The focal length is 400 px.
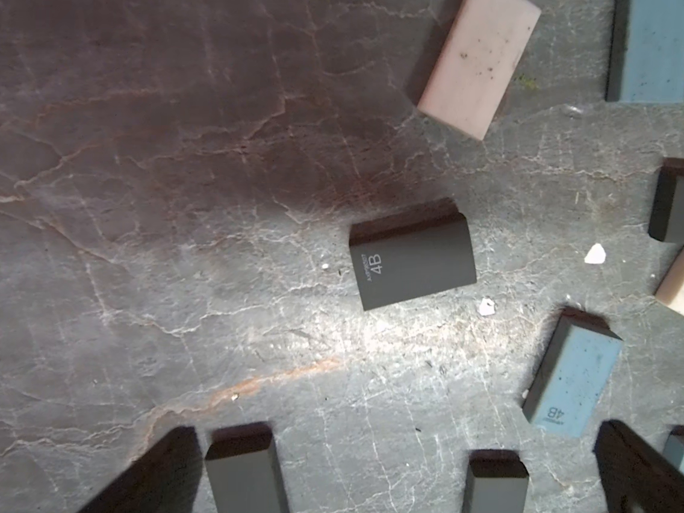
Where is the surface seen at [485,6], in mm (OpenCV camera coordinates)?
(46, -76, 119)

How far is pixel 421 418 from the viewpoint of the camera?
0.177 meters

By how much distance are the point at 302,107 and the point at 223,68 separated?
0.092ft

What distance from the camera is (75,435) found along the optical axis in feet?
0.599

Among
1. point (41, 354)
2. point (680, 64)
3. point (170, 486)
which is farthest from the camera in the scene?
point (41, 354)

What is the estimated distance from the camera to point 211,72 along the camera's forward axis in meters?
0.139

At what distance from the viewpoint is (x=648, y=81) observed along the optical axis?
0.123m

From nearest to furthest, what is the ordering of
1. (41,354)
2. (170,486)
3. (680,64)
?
(170,486), (680,64), (41,354)

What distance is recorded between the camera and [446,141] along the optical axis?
0.467 ft

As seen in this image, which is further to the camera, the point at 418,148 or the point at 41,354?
the point at 41,354

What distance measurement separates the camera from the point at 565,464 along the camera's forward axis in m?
0.183

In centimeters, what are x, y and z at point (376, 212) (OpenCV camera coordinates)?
(1.4, -1.6, 15.1)

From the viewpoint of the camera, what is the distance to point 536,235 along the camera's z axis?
15.1 centimetres

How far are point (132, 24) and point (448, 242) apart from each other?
125mm

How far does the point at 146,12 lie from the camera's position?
13.4 cm

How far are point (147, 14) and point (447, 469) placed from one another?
0.202m

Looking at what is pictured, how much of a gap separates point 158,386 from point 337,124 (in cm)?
11.8

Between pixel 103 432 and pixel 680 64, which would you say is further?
pixel 103 432

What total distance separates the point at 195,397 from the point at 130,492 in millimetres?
95

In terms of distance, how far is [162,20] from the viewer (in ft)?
0.442

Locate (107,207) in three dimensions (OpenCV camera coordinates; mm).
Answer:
(-81, -17, 154)

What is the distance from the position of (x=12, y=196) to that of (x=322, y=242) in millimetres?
106
